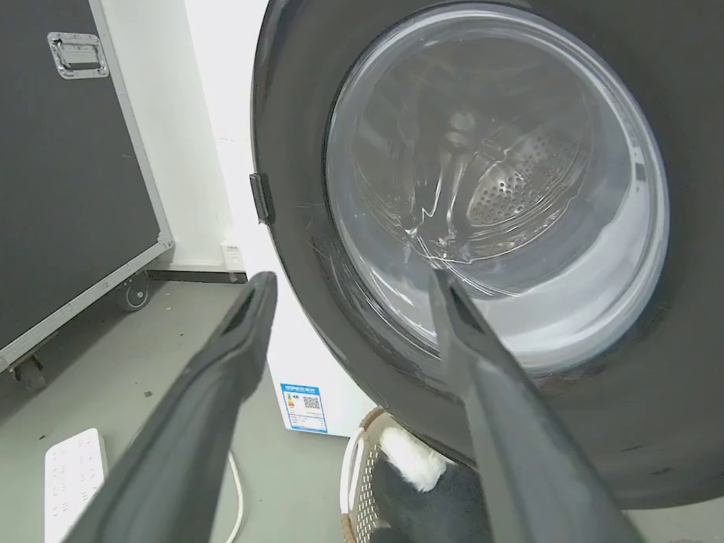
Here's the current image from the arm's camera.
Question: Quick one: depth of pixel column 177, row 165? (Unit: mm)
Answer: 1130 mm.

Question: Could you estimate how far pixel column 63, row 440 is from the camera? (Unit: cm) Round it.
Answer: 76 cm.

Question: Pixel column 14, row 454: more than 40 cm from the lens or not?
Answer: Yep.

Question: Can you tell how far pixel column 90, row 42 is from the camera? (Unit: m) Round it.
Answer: 0.92 m.

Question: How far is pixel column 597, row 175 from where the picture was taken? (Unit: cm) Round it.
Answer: 41 cm.

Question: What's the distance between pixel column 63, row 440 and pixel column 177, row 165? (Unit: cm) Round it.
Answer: 76 cm.

